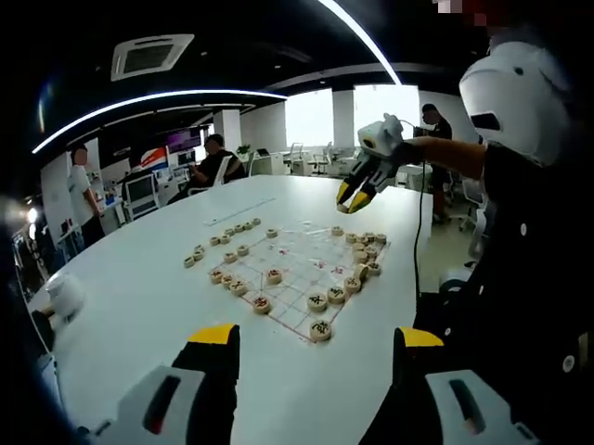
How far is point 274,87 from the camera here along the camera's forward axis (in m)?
3.64

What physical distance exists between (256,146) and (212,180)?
4.41 metres

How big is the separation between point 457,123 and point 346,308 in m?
4.79

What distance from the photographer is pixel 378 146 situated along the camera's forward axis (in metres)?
0.32

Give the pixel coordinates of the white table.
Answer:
[139,306]

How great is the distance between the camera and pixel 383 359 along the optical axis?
0.18 metres

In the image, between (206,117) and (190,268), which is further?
(206,117)

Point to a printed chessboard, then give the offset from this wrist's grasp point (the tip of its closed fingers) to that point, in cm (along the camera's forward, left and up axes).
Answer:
(295, 267), offset (22.6, 2.6, -0.1)

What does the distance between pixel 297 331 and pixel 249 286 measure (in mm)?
124

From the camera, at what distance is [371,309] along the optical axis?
9.85 inches

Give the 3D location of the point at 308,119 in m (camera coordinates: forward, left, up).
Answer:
(4.464, 0.074, 3.167)

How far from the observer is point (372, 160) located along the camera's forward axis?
38.5 centimetres

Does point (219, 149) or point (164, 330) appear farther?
point (219, 149)

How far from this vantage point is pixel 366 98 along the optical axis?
3607 millimetres

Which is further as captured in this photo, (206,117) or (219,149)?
(206,117)

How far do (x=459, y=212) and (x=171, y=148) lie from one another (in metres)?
4.65

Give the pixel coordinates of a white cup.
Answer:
(63,297)

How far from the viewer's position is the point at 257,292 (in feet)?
0.96

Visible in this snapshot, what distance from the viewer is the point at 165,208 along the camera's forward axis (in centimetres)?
81.7

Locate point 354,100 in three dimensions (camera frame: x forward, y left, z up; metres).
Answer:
(3.748, -1.022, 3.322)
